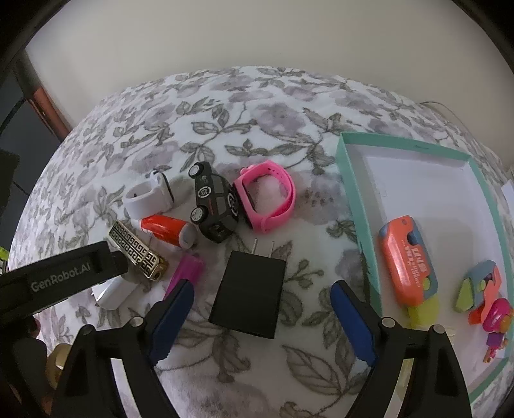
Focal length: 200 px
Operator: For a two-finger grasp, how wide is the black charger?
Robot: 3.7 cm.
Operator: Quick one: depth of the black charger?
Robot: 11.2 cm.
